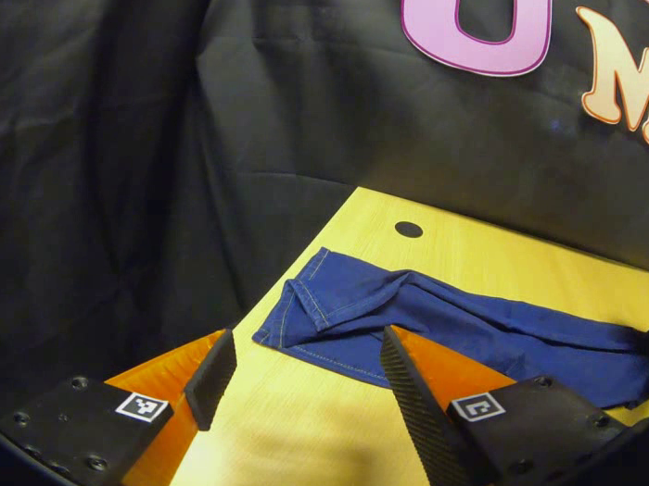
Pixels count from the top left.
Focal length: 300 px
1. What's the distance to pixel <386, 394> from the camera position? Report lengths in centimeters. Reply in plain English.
Looking through the camera, pixel <386, 394> is about 24.9 centimeters away.
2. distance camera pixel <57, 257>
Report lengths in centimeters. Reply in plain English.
In this image, the depth of pixel <57, 257> is roughly 34.1 centimeters.
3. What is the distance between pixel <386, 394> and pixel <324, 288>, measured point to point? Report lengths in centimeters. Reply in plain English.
Pixel <386, 394> and pixel <324, 288> are 16.2 centimeters apart.
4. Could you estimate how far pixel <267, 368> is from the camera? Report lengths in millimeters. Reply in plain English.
In camera coordinates, pixel <267, 368> has a depth of 264 millimeters.
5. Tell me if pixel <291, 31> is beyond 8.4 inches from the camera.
yes
